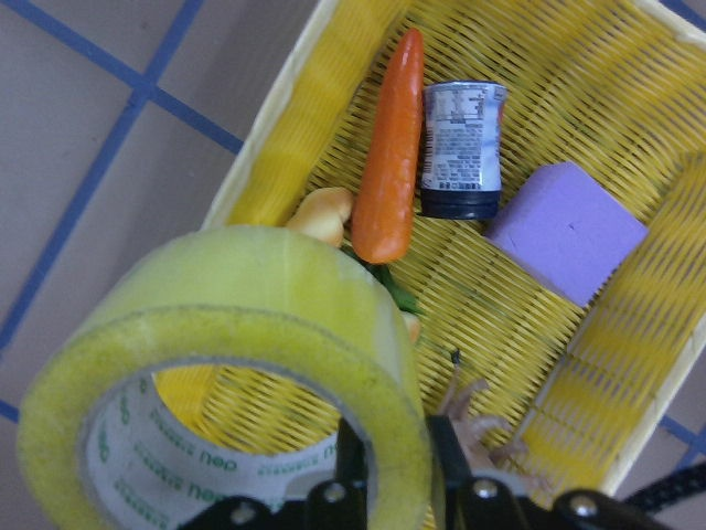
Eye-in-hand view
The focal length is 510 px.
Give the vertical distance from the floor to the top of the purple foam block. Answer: 2.5 inches.
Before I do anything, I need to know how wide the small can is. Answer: 1.7 inches.
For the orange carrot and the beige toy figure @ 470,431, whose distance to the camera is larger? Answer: The beige toy figure.
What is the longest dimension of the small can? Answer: 3.0 inches.
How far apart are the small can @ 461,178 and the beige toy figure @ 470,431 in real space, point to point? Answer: 6.9 inches.
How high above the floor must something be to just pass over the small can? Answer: 2.1 inches.
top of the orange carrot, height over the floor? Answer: 1.6 inches.
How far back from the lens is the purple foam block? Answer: 11.4 inches.
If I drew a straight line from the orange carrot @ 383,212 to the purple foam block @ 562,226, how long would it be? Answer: 4.0 inches.
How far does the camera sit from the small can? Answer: 11.5 inches.
